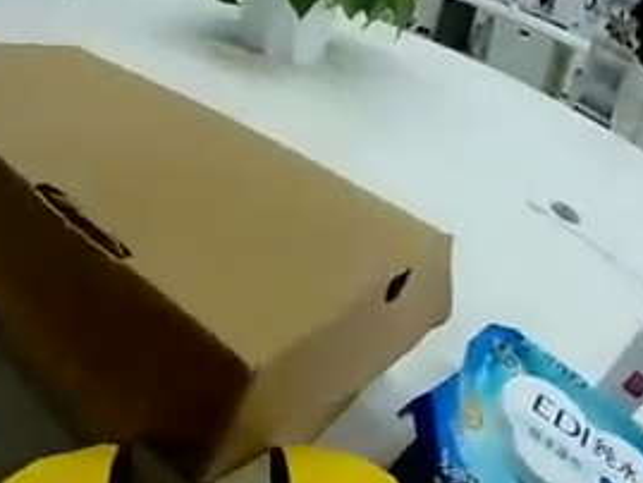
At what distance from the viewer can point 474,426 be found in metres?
0.21

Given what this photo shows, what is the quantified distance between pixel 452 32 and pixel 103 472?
16.977 feet

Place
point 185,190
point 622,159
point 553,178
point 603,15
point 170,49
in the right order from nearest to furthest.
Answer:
point 185,190, point 553,178, point 170,49, point 622,159, point 603,15

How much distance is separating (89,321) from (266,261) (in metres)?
0.05

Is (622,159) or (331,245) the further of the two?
(622,159)

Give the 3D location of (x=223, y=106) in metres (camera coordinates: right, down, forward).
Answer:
(-0.100, -0.143, 0.510)

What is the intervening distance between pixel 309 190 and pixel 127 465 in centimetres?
12.1

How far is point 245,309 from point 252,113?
0.43 m

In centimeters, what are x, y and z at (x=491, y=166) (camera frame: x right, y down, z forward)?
(19.9, -8.3, 55.6)

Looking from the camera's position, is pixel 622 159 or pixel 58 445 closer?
pixel 58 445

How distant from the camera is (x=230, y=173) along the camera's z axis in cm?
18.0

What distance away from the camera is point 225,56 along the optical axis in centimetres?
66.1

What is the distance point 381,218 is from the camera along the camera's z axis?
0.19 m

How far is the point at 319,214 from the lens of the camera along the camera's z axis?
0.569 feet

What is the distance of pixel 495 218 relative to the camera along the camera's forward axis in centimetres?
45.4

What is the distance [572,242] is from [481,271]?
0.507 ft

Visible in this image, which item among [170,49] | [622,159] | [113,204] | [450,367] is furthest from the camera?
[622,159]

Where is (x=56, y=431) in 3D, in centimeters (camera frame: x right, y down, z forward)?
(-11.2, 8.6, 18.8)

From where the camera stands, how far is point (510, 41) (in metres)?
2.83

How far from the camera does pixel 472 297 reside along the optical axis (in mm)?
349

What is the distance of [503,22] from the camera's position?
2814 mm

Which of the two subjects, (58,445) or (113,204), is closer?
(113,204)

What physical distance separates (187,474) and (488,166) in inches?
20.36
